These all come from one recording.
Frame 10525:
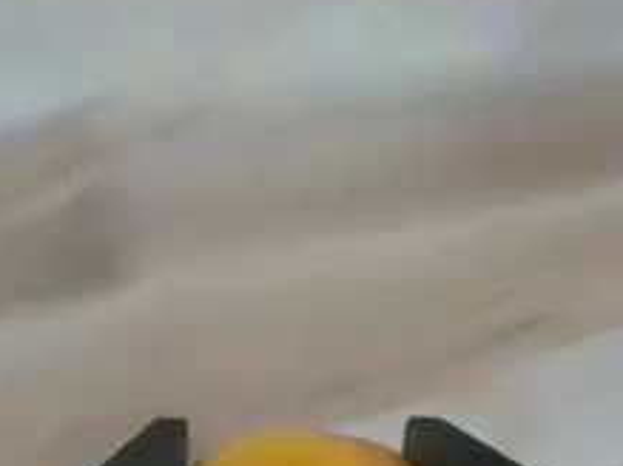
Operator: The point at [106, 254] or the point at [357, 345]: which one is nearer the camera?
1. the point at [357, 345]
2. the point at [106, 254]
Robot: 2. the point at [106, 254]
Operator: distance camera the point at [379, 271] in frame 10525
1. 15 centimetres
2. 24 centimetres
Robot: 2. 24 centimetres
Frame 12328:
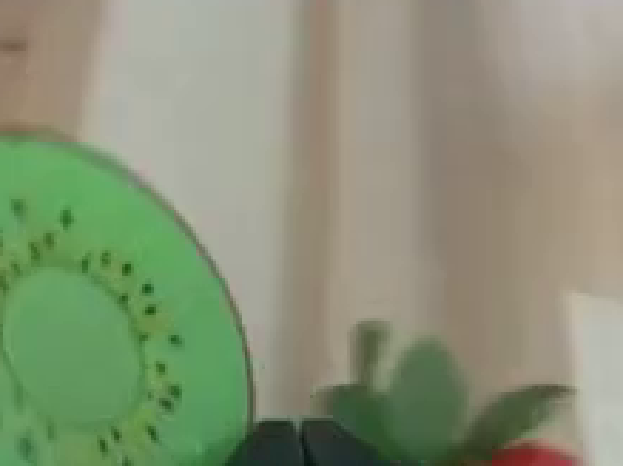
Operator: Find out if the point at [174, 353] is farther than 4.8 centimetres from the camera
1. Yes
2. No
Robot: 1. Yes
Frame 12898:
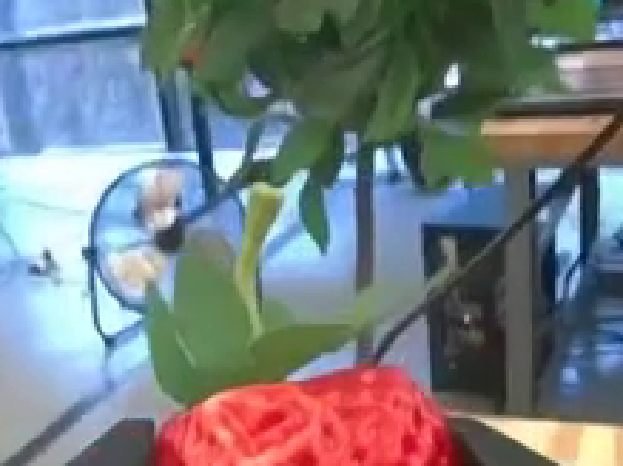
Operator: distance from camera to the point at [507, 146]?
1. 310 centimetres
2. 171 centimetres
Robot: 2. 171 centimetres
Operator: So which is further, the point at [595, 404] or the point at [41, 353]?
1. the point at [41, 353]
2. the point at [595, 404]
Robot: 1. the point at [41, 353]
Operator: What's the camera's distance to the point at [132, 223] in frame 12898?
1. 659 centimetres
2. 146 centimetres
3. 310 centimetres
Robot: 3. 310 centimetres
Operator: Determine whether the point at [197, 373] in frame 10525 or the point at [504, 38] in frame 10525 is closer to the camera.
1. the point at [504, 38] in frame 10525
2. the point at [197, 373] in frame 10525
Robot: 2. the point at [197, 373] in frame 10525
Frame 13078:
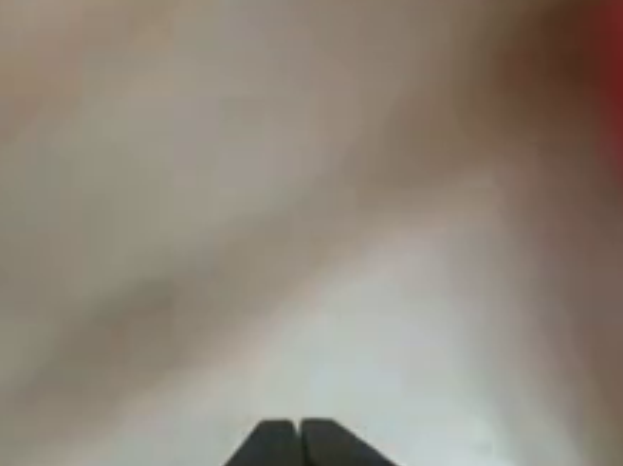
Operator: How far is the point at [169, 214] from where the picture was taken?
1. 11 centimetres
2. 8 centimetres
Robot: 1. 11 centimetres
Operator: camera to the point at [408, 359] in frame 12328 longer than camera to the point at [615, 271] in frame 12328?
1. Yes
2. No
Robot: 2. No
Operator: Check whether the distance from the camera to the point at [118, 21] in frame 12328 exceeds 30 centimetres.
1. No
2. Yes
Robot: 1. No
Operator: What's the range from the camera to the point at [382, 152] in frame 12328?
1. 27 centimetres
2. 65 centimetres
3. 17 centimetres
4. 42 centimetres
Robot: 3. 17 centimetres
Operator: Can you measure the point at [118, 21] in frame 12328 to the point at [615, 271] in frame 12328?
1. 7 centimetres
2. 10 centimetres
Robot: 2. 10 centimetres
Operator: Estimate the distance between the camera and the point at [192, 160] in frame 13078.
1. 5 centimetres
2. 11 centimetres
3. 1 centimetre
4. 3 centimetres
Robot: 2. 11 centimetres
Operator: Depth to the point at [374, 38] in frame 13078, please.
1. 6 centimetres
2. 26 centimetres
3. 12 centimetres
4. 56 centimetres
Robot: 3. 12 centimetres
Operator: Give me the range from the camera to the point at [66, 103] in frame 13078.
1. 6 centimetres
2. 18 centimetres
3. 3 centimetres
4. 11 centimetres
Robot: 4. 11 centimetres
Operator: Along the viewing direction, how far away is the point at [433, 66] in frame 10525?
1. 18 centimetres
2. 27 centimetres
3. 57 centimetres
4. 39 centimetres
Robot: 2. 27 centimetres
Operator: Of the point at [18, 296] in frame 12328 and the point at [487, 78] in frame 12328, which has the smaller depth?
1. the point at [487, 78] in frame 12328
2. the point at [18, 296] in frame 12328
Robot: 2. the point at [18, 296] in frame 12328
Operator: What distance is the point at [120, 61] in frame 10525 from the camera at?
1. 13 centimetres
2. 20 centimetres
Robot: 2. 20 centimetres
